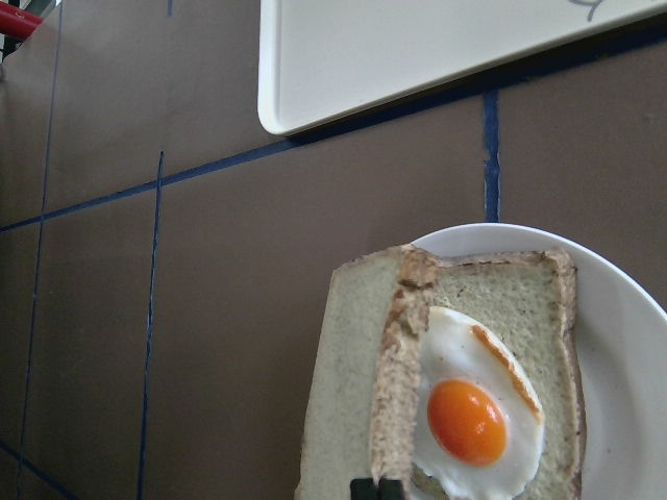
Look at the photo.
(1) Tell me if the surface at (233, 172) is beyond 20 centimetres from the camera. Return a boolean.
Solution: True
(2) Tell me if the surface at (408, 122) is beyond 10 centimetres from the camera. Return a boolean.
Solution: True
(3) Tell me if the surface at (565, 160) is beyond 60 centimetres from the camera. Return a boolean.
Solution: False
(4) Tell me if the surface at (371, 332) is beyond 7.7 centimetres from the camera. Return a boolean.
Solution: True
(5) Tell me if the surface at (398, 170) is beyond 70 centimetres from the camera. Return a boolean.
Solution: False
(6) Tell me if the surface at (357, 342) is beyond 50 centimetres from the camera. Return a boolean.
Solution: False
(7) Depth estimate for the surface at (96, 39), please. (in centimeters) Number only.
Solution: 75.0
